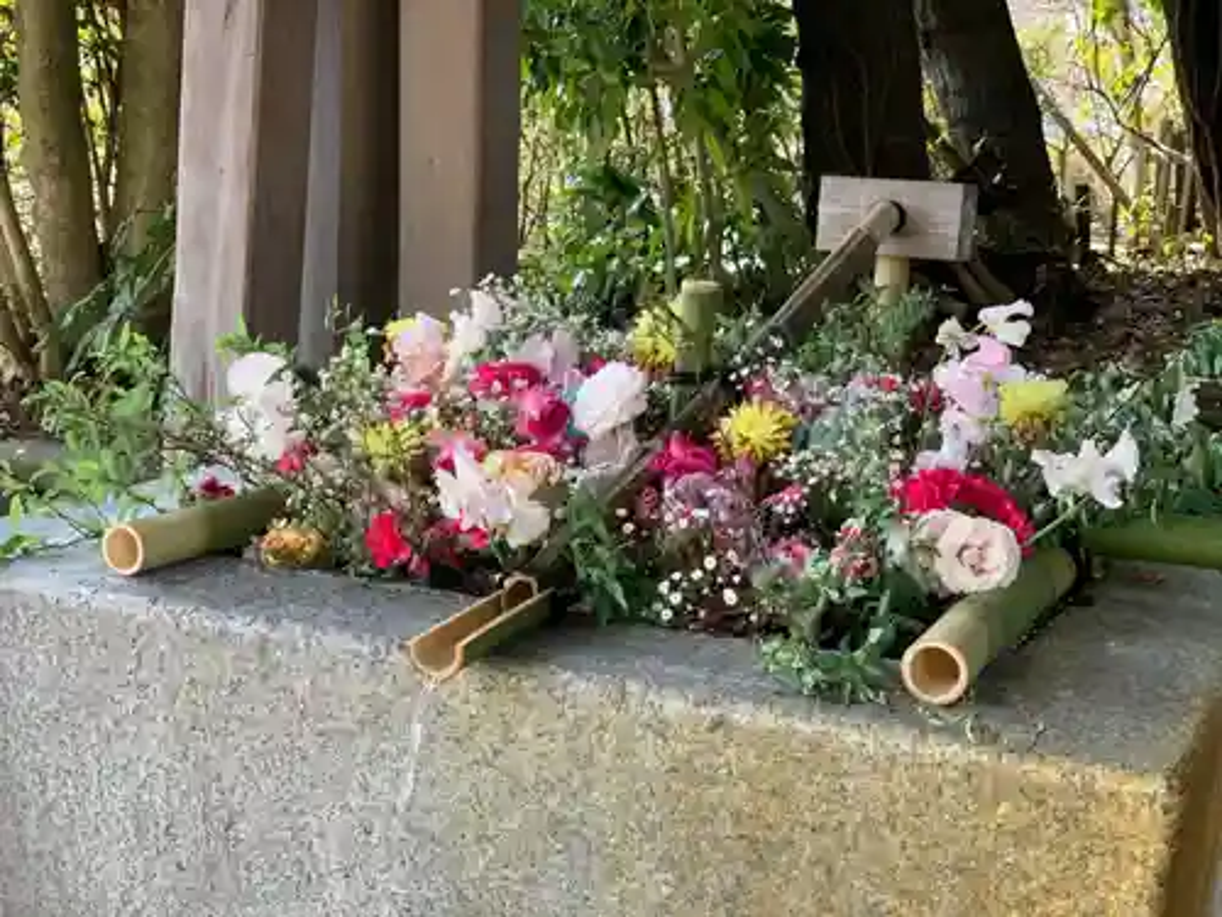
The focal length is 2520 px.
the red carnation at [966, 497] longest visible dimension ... 0.14 m
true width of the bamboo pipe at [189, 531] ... 0.05 m
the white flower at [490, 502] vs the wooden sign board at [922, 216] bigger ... the wooden sign board
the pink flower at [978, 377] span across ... 0.08 m
